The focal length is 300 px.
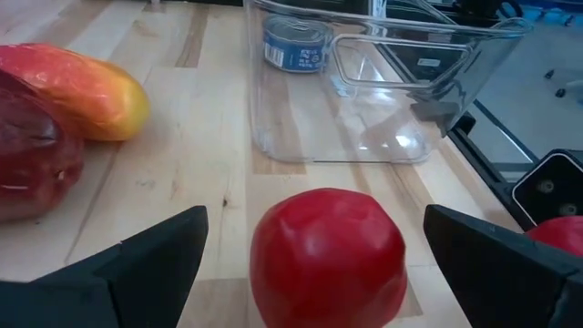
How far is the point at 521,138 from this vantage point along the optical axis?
6.152ft

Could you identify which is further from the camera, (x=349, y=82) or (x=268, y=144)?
(x=268, y=144)

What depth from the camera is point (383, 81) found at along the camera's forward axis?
0.174 meters

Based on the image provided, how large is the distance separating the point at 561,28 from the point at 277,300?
18.425 ft

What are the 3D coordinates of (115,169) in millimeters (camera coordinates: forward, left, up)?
(192, 117, -2)

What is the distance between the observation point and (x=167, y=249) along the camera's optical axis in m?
0.078

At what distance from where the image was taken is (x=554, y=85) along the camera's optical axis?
2.582 metres

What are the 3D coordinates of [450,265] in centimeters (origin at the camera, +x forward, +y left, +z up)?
(9.3, -5.0, -3.1)

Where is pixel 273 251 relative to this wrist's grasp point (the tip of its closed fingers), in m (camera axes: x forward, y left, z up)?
(0.000, 0.017, -0.013)

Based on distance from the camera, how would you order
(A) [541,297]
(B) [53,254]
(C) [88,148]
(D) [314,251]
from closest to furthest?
(A) [541,297], (D) [314,251], (B) [53,254], (C) [88,148]

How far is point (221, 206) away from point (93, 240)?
0.069 meters

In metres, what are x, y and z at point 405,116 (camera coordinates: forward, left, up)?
(0.198, -0.076, 0.034)

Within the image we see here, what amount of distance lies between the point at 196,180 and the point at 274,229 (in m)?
0.099

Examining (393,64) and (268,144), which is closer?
(393,64)

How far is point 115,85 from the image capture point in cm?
18.4

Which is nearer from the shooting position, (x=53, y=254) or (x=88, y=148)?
(x=53, y=254)

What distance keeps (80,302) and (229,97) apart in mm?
238

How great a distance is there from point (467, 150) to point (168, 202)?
0.805 feet

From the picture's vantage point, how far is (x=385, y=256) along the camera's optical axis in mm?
103

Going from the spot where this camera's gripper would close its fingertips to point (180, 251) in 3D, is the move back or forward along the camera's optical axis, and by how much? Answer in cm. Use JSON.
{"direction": "back", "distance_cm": 2.4}

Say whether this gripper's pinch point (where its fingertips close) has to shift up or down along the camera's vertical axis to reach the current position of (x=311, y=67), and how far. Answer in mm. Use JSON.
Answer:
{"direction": "up", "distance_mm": 74}

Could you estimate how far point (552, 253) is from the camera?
68 mm

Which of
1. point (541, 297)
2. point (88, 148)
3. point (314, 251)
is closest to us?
point (541, 297)

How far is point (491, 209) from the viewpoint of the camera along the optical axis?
0.209m

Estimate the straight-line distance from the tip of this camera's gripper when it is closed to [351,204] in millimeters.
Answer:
15

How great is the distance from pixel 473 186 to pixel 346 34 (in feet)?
0.516

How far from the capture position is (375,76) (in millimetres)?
171
